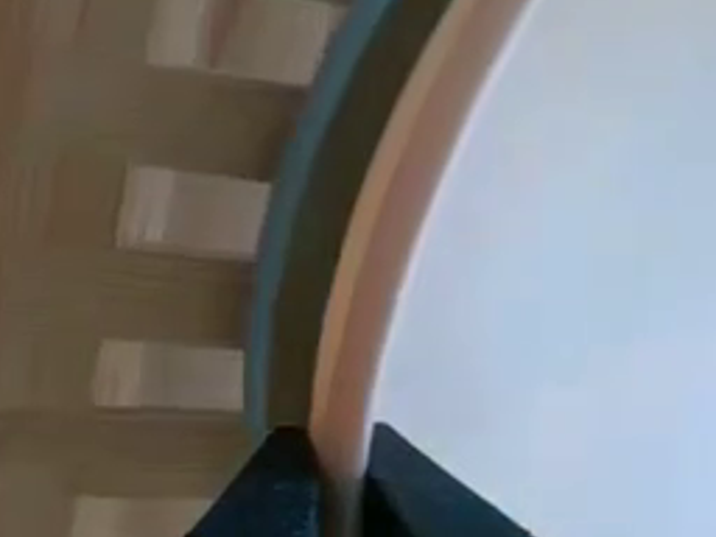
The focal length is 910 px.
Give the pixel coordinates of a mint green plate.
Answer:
(317, 172)

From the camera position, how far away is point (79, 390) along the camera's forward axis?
0.14 meters

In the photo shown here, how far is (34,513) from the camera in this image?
0.14 metres

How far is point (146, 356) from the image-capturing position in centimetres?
13.9

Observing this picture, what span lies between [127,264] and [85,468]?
0.04 metres

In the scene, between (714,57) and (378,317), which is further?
(714,57)

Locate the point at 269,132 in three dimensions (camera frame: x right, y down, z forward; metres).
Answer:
(-0.014, -0.020, 0.137)

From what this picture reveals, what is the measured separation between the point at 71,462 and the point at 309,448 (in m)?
0.06

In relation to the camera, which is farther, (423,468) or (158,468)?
(158,468)

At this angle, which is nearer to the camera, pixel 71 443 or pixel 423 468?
pixel 423 468

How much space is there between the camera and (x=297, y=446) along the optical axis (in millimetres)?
97

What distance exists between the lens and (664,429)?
163 mm

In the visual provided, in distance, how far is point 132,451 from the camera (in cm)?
14.3

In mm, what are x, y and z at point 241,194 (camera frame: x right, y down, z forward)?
(-18, -11, 138)

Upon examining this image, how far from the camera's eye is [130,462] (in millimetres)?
144

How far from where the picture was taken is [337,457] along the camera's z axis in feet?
0.31
